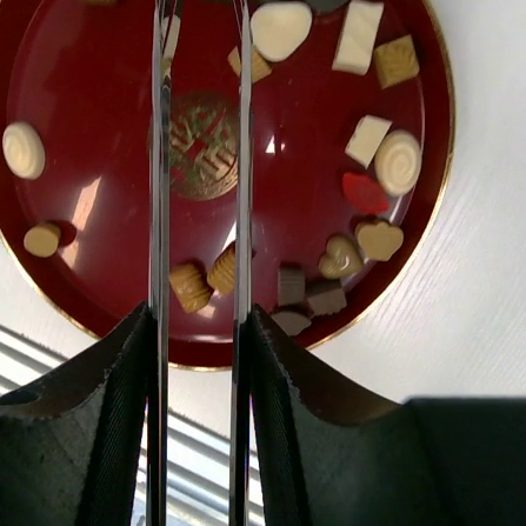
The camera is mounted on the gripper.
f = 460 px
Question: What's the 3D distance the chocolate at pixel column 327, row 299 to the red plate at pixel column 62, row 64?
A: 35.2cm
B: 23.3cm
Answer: B

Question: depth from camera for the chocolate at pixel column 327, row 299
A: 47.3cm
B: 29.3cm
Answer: B

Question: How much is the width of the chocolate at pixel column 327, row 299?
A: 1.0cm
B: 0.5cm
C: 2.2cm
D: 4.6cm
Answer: C

